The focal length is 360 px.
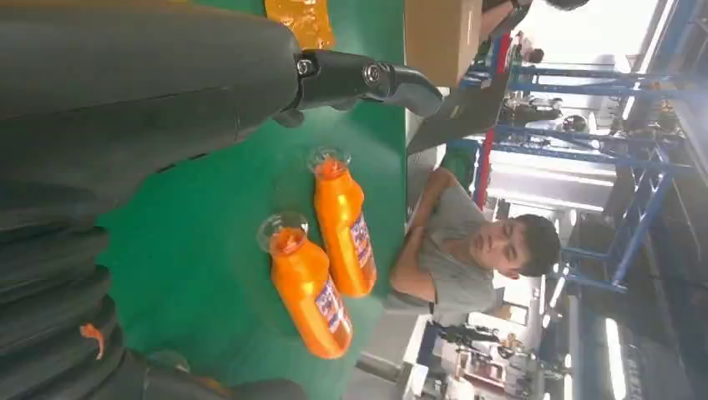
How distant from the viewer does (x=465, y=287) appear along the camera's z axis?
3.201ft

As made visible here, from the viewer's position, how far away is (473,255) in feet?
3.21

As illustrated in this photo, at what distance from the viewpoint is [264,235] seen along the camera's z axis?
431mm

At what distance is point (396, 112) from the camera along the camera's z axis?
0.82m

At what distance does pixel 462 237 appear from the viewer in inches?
41.26

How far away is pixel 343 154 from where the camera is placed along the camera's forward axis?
516 millimetres

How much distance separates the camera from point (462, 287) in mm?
975

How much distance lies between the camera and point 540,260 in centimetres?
90.0

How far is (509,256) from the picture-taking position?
0.92m
